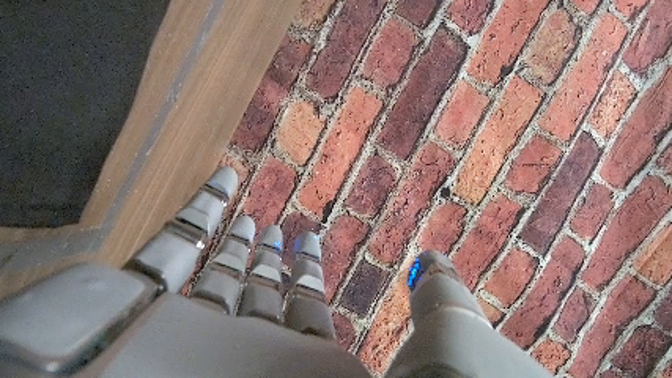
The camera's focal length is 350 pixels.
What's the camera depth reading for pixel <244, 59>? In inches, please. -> Approximately 15.2 inches.
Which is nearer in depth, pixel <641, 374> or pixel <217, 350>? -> Pixel <217, 350>.
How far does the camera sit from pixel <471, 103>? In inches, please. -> Approximately 23.0 inches.
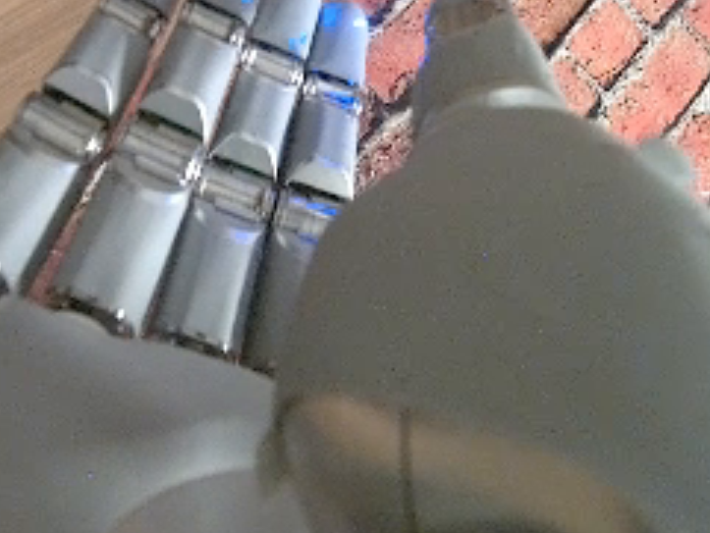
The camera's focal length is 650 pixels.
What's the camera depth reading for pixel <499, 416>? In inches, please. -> Approximately 2.2 inches.
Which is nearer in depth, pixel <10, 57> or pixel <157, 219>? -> Pixel <157, 219>.
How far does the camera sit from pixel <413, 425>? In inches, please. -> Approximately 2.2 inches.
